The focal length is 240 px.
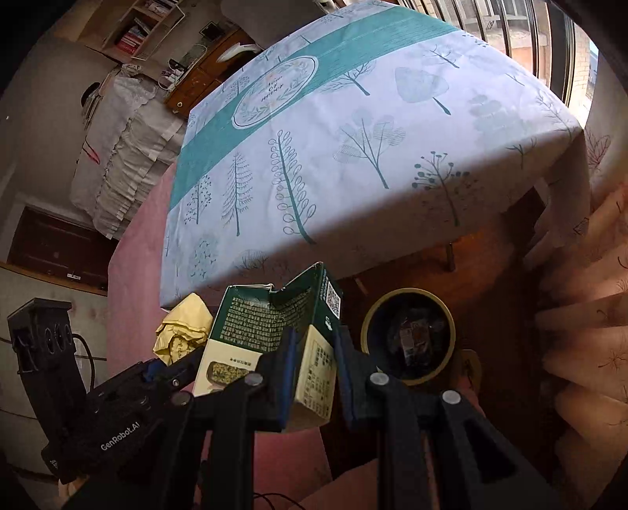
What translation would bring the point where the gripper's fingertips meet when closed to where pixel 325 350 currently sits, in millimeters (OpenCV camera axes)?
(4, 2, -18)

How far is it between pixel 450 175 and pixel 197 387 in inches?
9.04

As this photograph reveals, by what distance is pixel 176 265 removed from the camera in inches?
14.21

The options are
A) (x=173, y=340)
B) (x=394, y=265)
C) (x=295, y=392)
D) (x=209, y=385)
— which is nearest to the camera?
(x=295, y=392)

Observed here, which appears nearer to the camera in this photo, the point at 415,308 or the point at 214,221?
the point at 214,221

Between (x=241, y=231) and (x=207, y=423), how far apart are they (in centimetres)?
24.0

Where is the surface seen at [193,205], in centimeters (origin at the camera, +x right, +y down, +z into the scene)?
(-21.2, -11.4, 37.2)

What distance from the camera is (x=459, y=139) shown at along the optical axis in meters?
0.153

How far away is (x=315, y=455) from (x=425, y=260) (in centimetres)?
69.8

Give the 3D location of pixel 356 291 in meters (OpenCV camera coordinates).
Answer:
(0.155, 0.078, 0.879)

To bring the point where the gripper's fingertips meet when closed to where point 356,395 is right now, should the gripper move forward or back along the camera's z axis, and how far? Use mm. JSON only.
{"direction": "back", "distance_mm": 56}

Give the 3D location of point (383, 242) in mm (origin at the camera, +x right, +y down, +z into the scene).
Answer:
(72, -30, 243)

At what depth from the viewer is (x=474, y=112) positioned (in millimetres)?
147

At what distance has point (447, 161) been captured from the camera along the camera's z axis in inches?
6.22

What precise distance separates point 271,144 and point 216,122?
0.273 meters

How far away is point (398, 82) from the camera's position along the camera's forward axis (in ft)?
0.649

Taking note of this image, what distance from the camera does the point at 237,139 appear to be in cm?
34.6

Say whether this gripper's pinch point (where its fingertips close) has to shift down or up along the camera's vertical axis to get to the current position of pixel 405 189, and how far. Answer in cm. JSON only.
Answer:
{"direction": "up", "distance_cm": 10.3}

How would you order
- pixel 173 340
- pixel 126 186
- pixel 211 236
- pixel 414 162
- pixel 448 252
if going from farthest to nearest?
pixel 126 186, pixel 448 252, pixel 211 236, pixel 414 162, pixel 173 340

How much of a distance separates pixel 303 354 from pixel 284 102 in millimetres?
362

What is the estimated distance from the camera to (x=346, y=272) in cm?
32.8

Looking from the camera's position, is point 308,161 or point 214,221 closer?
point 308,161

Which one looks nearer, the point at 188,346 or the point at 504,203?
the point at 188,346

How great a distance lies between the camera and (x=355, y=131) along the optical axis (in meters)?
0.214

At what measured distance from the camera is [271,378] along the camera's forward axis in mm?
81

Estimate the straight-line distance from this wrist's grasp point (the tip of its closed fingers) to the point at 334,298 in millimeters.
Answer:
24

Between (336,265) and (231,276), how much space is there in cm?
12.7
